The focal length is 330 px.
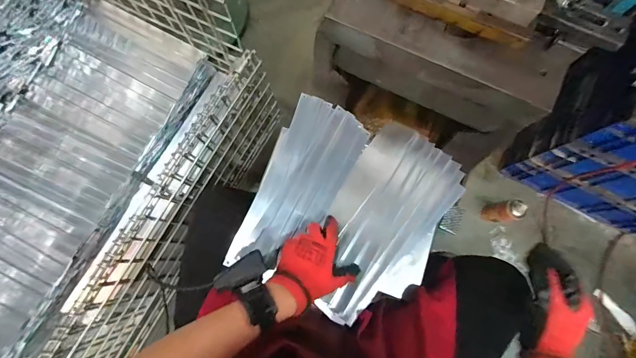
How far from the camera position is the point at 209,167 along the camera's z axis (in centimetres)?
78.4

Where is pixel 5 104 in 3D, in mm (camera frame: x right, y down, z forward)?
(-715, -171, 756)

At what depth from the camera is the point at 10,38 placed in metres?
0.702

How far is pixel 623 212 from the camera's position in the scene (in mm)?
996

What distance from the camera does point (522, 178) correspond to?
3.536ft

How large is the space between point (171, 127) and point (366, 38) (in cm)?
54.1

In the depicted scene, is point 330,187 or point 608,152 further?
point 608,152

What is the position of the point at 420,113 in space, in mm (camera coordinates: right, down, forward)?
(332, -210, 1065)

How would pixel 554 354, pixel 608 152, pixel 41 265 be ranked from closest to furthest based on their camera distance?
pixel 554 354 → pixel 608 152 → pixel 41 265

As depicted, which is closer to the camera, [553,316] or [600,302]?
[553,316]

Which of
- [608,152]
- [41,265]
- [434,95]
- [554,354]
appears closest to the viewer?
[554,354]

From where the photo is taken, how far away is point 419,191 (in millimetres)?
572

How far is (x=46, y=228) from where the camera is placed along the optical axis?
1003mm

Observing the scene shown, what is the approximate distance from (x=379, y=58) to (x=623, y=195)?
889 millimetres

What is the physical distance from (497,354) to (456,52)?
462 mm

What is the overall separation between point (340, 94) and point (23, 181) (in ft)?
2.879

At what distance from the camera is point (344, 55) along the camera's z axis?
0.610 m

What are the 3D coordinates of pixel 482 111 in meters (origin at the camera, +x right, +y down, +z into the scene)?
(0.283, -0.116, 0.569)

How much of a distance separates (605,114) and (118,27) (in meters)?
1.230

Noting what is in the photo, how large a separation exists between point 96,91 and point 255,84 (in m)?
0.527

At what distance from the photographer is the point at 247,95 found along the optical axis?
797mm

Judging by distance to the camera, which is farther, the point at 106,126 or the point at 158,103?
the point at 158,103

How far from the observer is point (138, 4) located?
0.749 m
